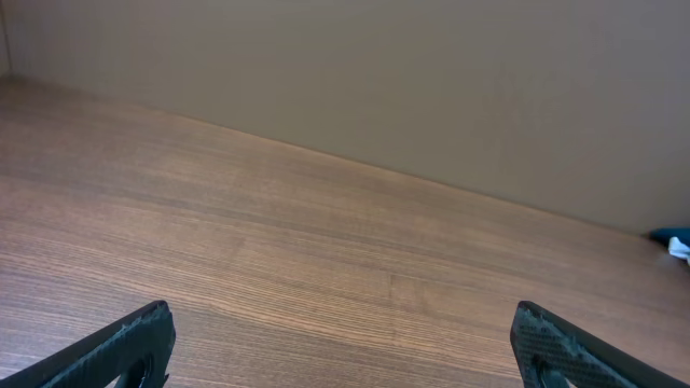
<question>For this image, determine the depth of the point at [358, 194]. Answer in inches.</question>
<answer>20.9 inches</answer>
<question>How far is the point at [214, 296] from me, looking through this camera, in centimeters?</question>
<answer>30.3 centimeters</answer>
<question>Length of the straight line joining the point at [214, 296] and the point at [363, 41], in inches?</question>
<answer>16.3 inches</answer>
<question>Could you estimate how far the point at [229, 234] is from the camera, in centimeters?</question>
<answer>37.8 centimeters</answer>
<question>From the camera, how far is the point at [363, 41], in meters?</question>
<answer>0.525 meters</answer>
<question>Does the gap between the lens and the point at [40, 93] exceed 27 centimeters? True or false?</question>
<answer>true</answer>
